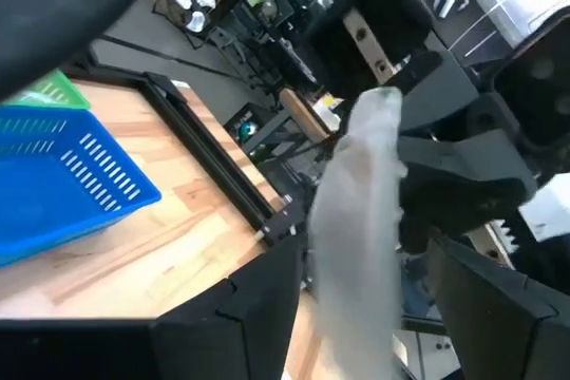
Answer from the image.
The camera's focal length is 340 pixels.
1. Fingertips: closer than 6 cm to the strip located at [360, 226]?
yes
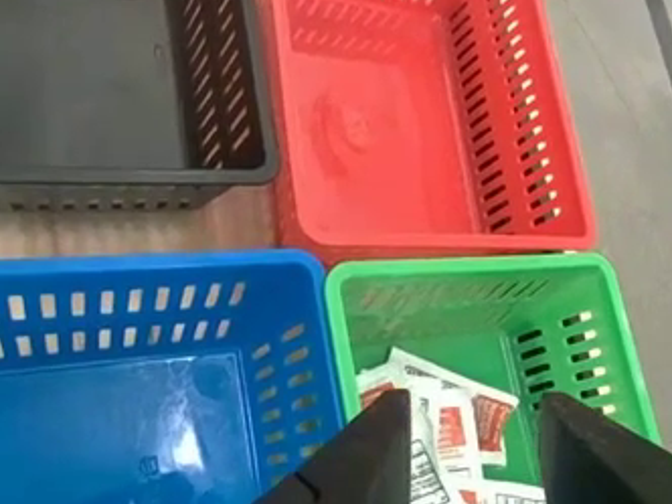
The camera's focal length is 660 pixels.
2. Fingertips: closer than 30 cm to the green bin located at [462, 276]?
yes
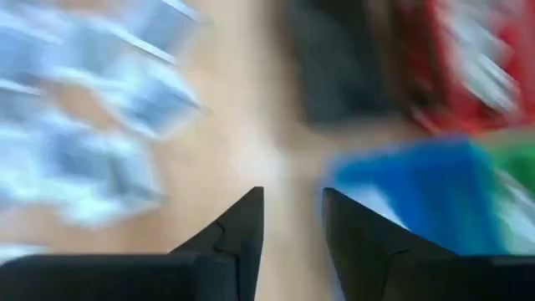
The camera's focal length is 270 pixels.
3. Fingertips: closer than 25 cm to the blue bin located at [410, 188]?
yes
